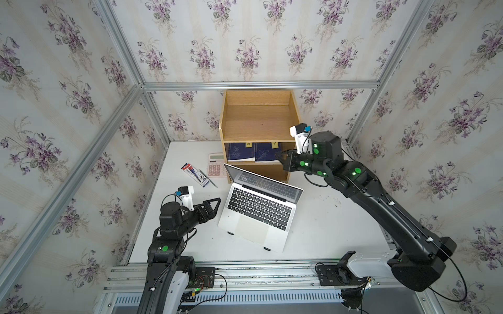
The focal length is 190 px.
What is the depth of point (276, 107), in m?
0.933
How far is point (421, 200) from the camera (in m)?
0.779
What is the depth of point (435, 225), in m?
0.723
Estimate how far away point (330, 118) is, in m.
1.165
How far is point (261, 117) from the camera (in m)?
0.892
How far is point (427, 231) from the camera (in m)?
0.408
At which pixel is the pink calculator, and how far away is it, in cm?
(217, 167), 106.9 cm
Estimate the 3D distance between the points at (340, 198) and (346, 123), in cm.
49.5
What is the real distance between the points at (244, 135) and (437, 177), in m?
0.753
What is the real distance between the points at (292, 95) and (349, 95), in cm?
39.7
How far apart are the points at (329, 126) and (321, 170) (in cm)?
78.1
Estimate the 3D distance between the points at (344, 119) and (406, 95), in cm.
34.1
